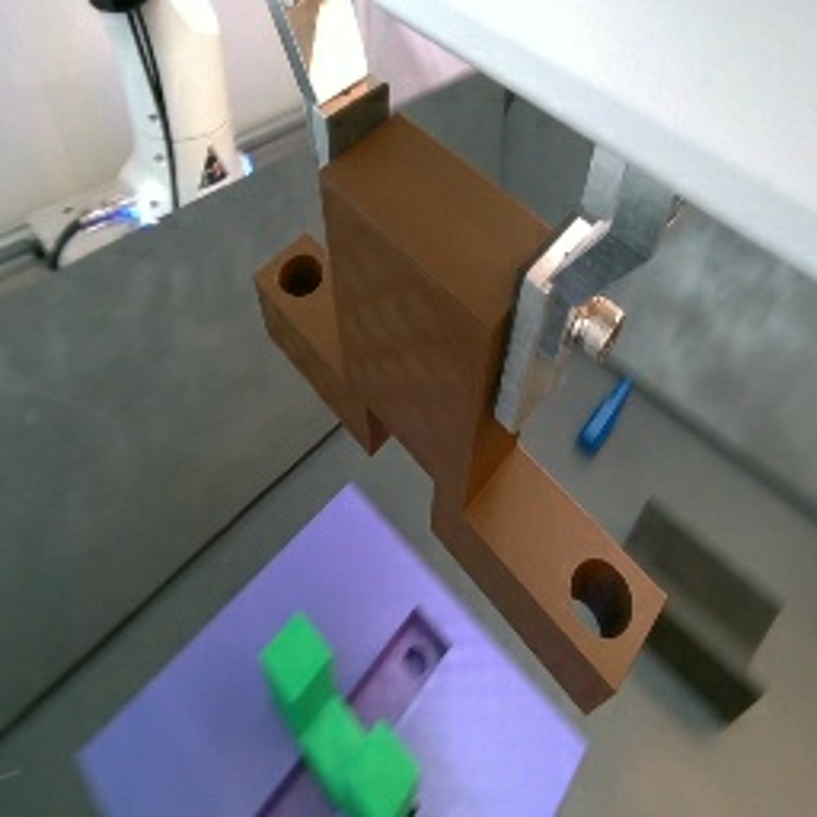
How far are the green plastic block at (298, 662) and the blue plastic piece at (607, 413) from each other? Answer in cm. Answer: It comes to 39.6 cm.
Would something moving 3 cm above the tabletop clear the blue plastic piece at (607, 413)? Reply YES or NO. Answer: YES
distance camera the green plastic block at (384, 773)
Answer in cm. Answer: Estimated at 26.3 cm.
